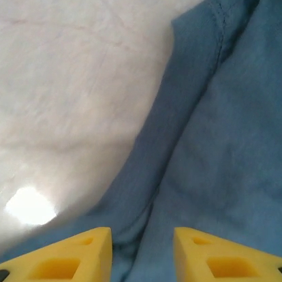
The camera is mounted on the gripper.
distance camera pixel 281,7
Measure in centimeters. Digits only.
9.0
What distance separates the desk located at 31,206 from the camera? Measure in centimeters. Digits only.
11.7
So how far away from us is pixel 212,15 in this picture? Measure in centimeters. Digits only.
10.0
